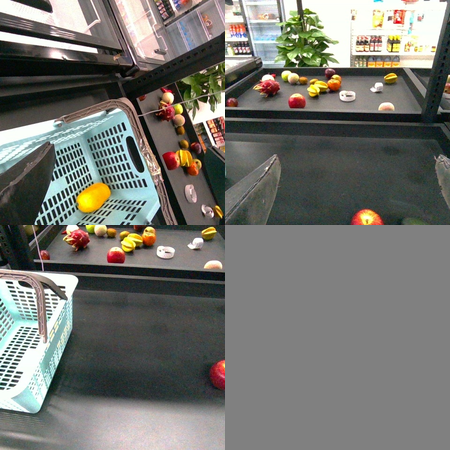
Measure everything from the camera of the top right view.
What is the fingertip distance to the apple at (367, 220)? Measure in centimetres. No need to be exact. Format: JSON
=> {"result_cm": 41}
